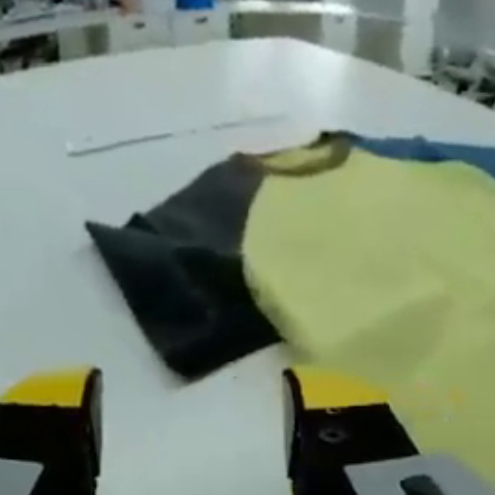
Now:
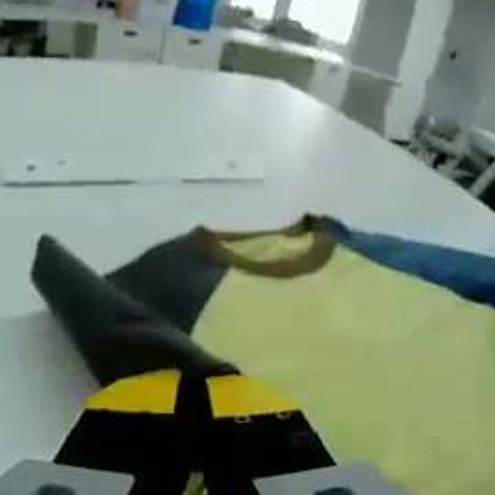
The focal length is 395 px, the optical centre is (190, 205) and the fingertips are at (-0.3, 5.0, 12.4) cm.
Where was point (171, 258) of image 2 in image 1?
[217, 176]
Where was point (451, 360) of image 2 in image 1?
[460, 216]
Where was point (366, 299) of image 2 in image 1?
[382, 181]
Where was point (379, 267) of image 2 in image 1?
[390, 159]
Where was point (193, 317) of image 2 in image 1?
[245, 211]
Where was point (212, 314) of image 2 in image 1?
[258, 207]
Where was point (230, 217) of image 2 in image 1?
[260, 144]
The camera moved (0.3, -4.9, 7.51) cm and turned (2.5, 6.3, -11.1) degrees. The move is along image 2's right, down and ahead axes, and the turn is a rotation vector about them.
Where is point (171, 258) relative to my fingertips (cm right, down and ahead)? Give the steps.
In image 1: (217, 176)
Lens distortion: small
With the camera's turn undone = (217, 176) rotated by (-2.5, -6.3, 11.1) degrees = (177, 195)
Disparity in y = 195 - 258 = -63 px
Pixels from centre = 195 - 205 = -10 px
Depth = (focal length * move down - pixels from centre * move ahead) / disparity = (395 * (-4.9) - (-10) * 7.51) / (-63) = (-1935.5 - (-75.1)) / (-63) = -1860.4 / (-63) = 29.5 cm
Right of the camera = (x - centre x) * depth / focal length = (171 - 190) * 29.5 / 395 = -1.4 cm
Down from the camera = (y - centre y) * depth / focal length = (258 - 205) * 29.5 / 395 = 4.0 cm
Offset = (right, down, depth) - fingertips = (-1.4, 4.0, 29.5) - (-0.3, 5.0, 12.4) = (-1.1, -1.0, 17.1) cm
Between the fingers? no
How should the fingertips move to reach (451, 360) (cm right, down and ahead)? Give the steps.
In image 1: (460, 216)
Lens distortion: too large to triangulate
Depth by eye: about 23.5 cm
Right of the camera: about 19.9 cm
Down from the camera: about 11.8 cm
Offset = (right, down, depth) - fingertips = (19.9, 11.8, 23.5) - (-0.3, 5.0, 12.4) = (20.2, 6.8, 11.1) cm
Between the fingers? no
